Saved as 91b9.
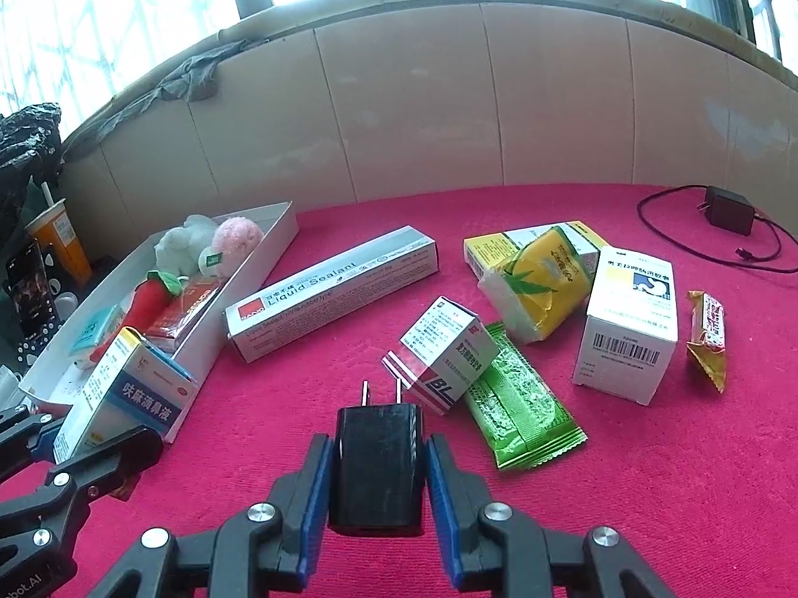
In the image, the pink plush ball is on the left.
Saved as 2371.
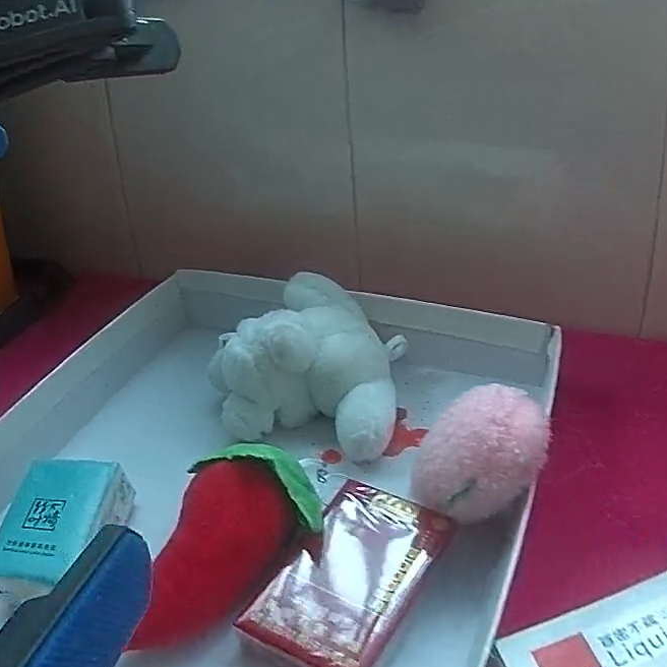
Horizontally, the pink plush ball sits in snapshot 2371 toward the right.
